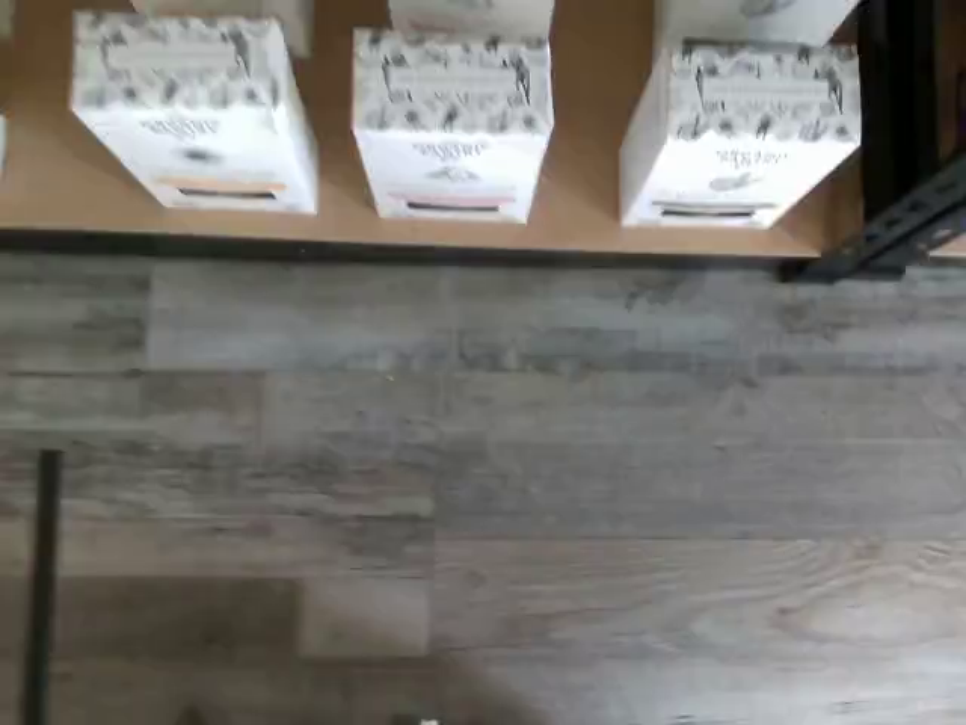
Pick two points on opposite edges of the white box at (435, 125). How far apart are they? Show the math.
Physical size ≈ 12.0 cm
Edge pixels: (353, 122), (551, 130)
Size in the image = √((551 − 353)² + (130 − 122)²) = 198 px
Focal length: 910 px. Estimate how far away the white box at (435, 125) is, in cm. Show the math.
Depth = focal length × physical size ÷ size in the image = 910 × 12.0 ÷ 198 = 55.2 cm
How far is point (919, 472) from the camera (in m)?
0.794
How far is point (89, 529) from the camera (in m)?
0.758
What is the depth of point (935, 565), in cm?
78.3
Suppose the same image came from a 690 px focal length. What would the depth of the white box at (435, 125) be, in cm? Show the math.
Depth = focal length × physical size ÷ size in the image = 690 × 12.0 ÷ 198 = 41.8 cm
